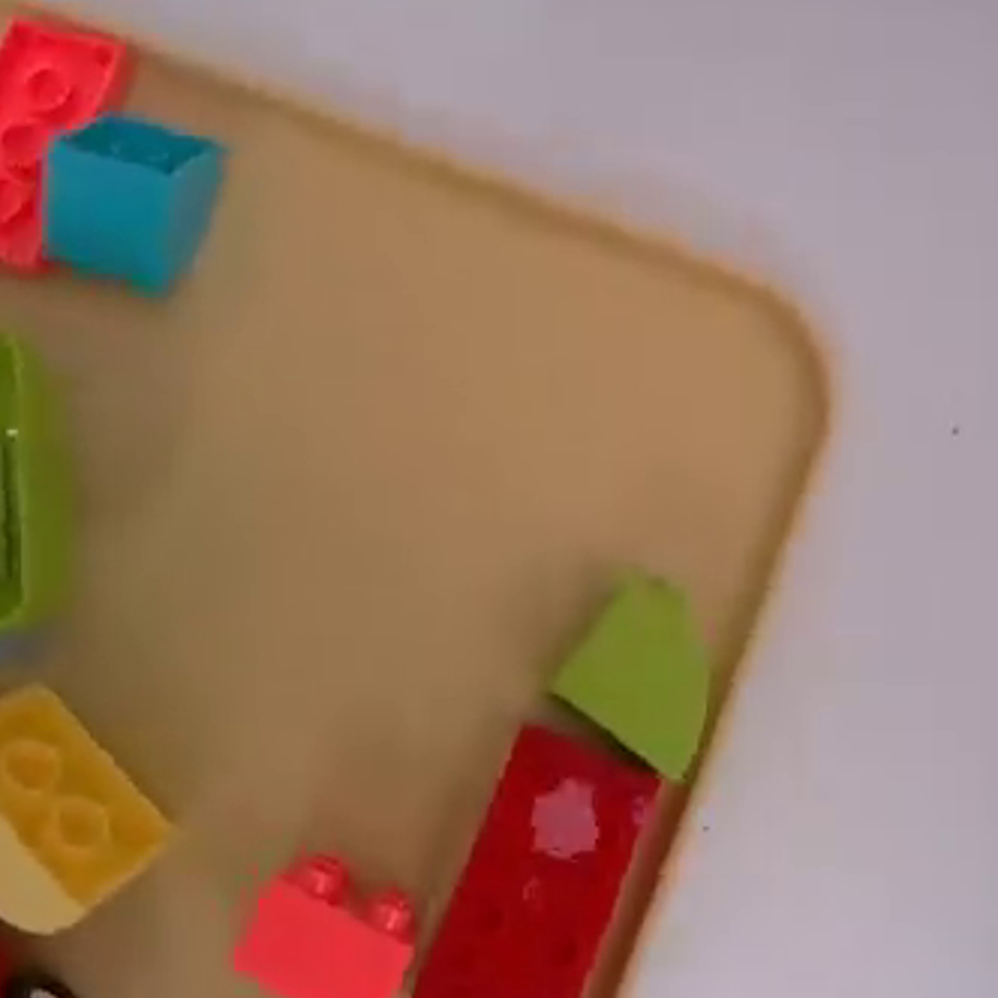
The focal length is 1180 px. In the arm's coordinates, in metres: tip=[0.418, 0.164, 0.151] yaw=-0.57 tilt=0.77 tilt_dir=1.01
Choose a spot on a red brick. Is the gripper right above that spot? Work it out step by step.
Red brick: at (536, 903)
Where the gripper would land: (489, 851)
Error right in the picture: about 0.010 m
Error up in the picture: about -0.010 m
Picture right, in the arm's axes = (cos(yaw), sin(yaw)) = (cos(-0.57), sin(-0.57)) = (0.842, -0.540)
Picture up, in the arm's axes = (-sin(yaw), cos(yaw)) = (0.540, 0.842)
Move = error right * picture right + error up * picture up = 0.010 * (0.842, -0.540) + (-0.010) * (0.540, 0.842) = (0.003, -0.014) m
Goal = tip + move = (0.418, 0.164) + (0.003, -0.014) = (0.421, 0.150) m
Length of the move = sqrt(0.003^2 + (-0.014)^2) = 0.014 m
Lined up (within 0.02 m)? 0.014 < 0.02, so yes
